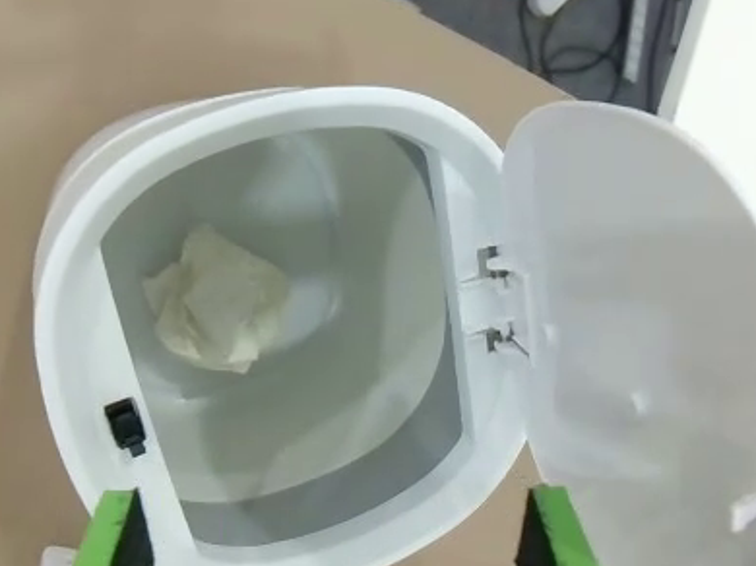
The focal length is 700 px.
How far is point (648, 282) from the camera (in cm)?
12.3
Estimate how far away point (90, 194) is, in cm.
13.6
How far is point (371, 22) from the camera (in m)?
0.288
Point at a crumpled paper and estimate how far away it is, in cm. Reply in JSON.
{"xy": [218, 299], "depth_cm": 26.9}
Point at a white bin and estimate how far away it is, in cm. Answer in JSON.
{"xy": [82, 274], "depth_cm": 14.4}
